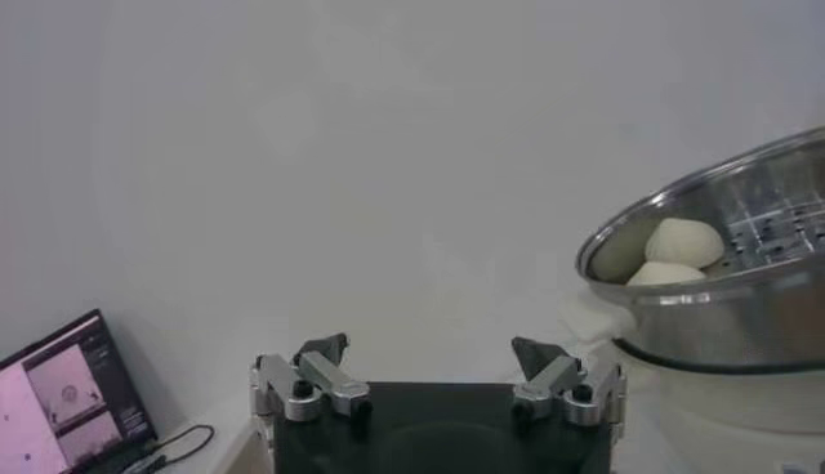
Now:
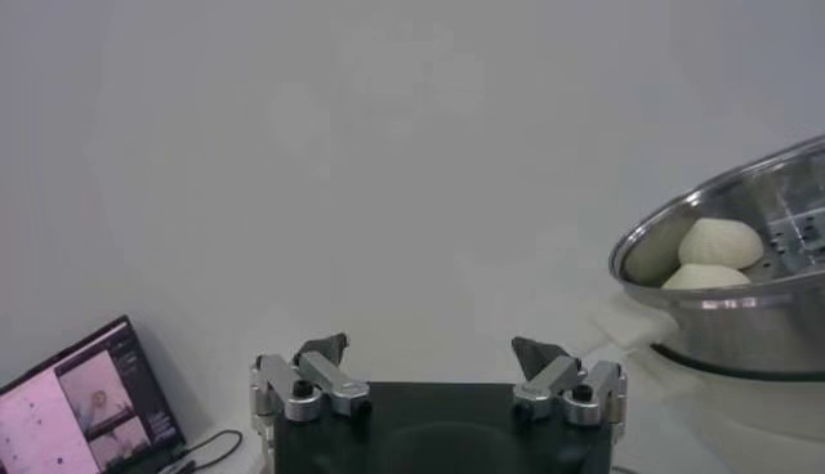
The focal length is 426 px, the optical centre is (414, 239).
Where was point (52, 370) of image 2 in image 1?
[20, 364]
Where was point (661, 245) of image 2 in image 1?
[627, 244]
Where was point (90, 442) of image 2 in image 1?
[60, 438]
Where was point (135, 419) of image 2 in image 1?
[107, 414]
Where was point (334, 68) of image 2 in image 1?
[313, 64]
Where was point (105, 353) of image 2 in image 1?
[75, 347]
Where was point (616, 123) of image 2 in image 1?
[591, 124]
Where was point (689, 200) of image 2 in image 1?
[654, 201]
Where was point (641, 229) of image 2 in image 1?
[608, 229]
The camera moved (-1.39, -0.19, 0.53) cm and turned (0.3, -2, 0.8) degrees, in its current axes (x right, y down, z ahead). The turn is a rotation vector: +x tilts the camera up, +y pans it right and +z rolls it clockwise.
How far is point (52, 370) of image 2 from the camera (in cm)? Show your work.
In image 1: (20, 364)
Lens distortion: small
With the camera's turn undone = (20, 364) rotated by (-0.3, 2, -0.8) degrees = (48, 368)
Shift in x = 48 - 52 = -4 px, too small to triangulate
Depth ≈ 77.7 cm
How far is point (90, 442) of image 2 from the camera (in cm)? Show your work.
In image 1: (60, 438)
Lens distortion: small
With the camera's turn undone = (60, 438) rotated by (-0.3, 2, -0.8) degrees = (86, 440)
Shift in x = 86 - 90 = -4 px, too small to triangulate
Depth ≈ 76.9 cm
